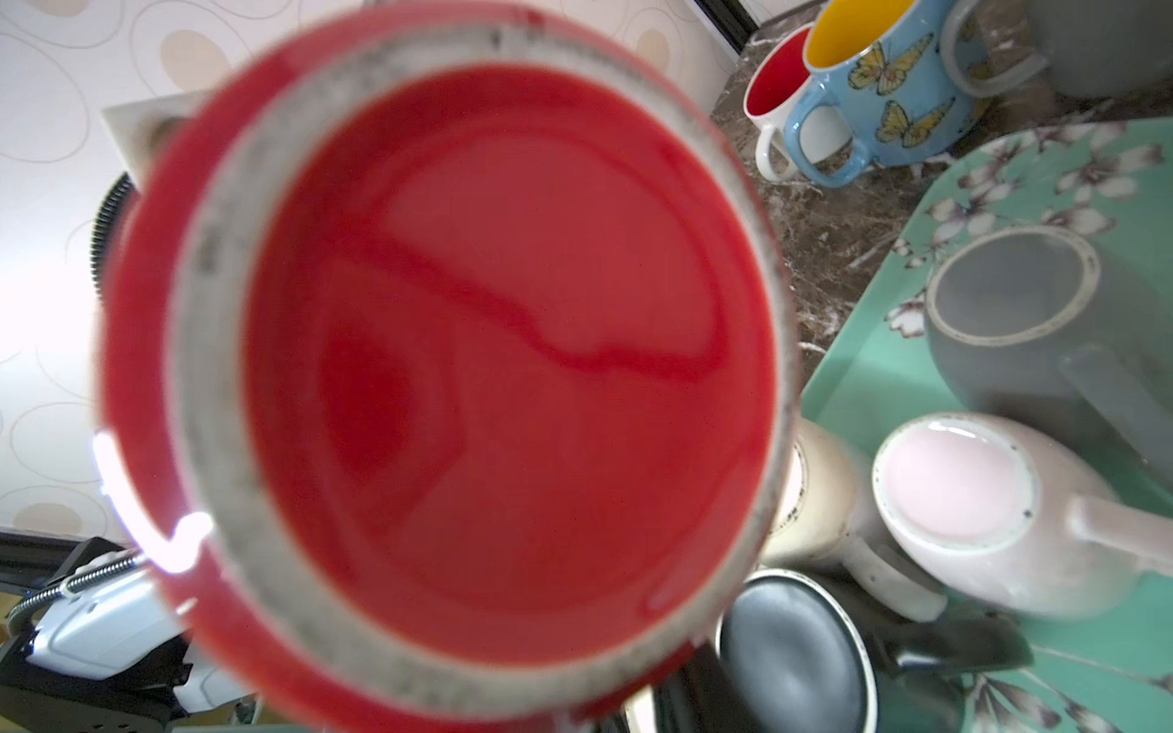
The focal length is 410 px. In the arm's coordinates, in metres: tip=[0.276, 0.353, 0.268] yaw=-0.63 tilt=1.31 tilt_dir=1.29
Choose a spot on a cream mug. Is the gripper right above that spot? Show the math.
Cream mug: at (828, 530)
Going straight down, the gripper lands at: (891, 654)
Offset right in the image: about -0.013 m
Offset up in the image: about 0.054 m
Image right, in the arm's axes = (cos(yaw), sin(yaw)) = (cos(-0.63), sin(-0.63)) = (0.808, -0.589)
Image up, in the arm's axes = (-sin(yaw), cos(yaw)) = (0.589, 0.808)
Move = offset right * image right + offset up * image up = -0.013 * (0.808, -0.589) + 0.054 * (0.589, 0.808) = (0.021, 0.051) m
Target = tip + move = (0.276, 0.353) + (0.021, 0.051) = (0.297, 0.404) m
Length of the move = sqrt(0.021^2 + 0.051^2) = 0.055 m
Lined up (within 0.02 m)? 0.055 >= 0.02, so no
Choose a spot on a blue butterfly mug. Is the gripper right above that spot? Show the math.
Blue butterfly mug: at (873, 47)
Going straight down, the gripper lands at: (891, 654)
Offset right in the image: about 0.127 m, after correcting for the viewing angle (in raw pixels, the point is left of the landing spot)
Offset up in the image: about 0.292 m
Image right, in the arm's axes = (cos(yaw), sin(yaw)) = (cos(-0.63), sin(-0.63)) = (0.808, -0.589)
Image up, in the arm's axes = (-sin(yaw), cos(yaw)) = (0.589, 0.808)
Move = offset right * image right + offset up * image up = 0.127 * (0.808, -0.589) + 0.292 * (0.589, 0.808) = (0.275, 0.161) m
Target = tip + move = (0.276, 0.353) + (0.275, 0.161) = (0.551, 0.514) m
Length of the move = sqrt(0.275^2 + 0.161^2) = 0.319 m
Lined up (within 0.02 m)? 0.319 >= 0.02, so no
